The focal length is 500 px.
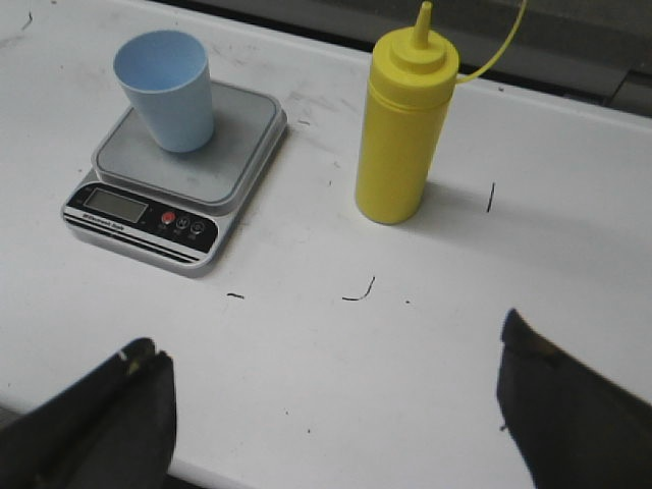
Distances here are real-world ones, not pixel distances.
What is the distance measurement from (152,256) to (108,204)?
68 mm

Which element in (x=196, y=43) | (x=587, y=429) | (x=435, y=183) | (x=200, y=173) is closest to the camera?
(x=587, y=429)

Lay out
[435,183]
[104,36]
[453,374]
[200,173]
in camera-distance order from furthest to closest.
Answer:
[104,36] → [435,183] → [200,173] → [453,374]

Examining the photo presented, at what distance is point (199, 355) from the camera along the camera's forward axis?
1.317 feet

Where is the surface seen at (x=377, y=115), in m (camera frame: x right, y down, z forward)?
(0.038, -0.083, 0.355)

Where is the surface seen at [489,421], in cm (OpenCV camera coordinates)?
(12.4, 14.1, 37.8)

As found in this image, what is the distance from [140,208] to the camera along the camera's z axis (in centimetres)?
45.0

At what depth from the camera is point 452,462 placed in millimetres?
362

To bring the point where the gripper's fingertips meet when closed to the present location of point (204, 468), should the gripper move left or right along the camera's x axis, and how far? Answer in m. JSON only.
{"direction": "left", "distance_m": 0.087}

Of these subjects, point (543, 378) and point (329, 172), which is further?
point (329, 172)

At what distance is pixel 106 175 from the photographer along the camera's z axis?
17.92 inches

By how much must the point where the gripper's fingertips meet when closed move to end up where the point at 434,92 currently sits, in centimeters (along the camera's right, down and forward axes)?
(7.1, -12.6, 21.9)

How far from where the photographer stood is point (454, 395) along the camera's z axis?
1.270 feet

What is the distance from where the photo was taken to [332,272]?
44.3 centimetres

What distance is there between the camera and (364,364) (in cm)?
39.9

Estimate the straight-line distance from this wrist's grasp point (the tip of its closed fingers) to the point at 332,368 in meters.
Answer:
0.29

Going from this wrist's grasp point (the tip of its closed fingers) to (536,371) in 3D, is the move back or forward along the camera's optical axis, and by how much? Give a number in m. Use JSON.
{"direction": "back", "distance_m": 0.020}

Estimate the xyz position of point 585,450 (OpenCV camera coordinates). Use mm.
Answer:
(42, 35, 81)

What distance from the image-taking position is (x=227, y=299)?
0.43 metres

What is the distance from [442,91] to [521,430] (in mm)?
274

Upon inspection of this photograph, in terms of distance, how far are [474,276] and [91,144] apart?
402 mm

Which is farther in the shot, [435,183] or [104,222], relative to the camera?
[435,183]

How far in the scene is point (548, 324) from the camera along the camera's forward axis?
0.42 m

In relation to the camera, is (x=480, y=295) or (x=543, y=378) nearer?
(x=543, y=378)

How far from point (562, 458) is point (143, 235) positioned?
0.40 meters

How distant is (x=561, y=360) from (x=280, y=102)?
50.1cm

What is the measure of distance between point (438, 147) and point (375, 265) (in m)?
0.16
